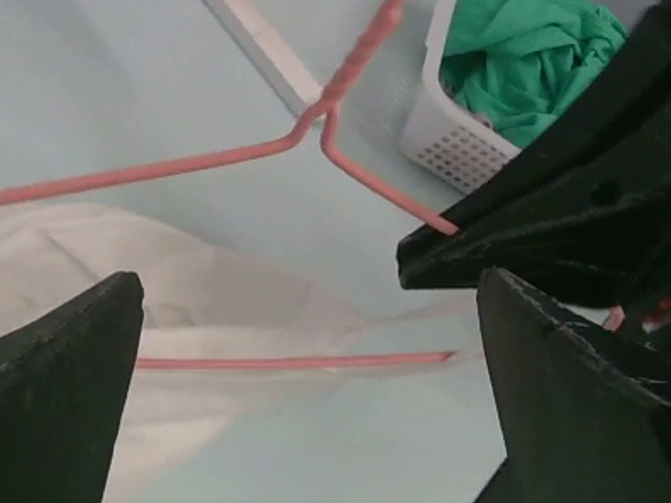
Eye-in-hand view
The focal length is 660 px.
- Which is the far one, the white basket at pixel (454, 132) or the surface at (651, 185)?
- The white basket at pixel (454, 132)
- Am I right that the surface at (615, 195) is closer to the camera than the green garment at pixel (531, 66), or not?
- Yep
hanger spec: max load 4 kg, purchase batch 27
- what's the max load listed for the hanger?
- The hanger's max load is listed as 4 kg.
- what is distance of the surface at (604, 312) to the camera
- 0.265 meters
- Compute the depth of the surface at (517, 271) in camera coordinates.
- 0.248 meters
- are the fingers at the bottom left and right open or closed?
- Open, spread wide apart
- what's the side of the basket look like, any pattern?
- It has rows of small holes in it.
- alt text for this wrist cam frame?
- A pink wire hanger in front of a robot gripper, with white fabric and a basket of green cloth on a pale surface.
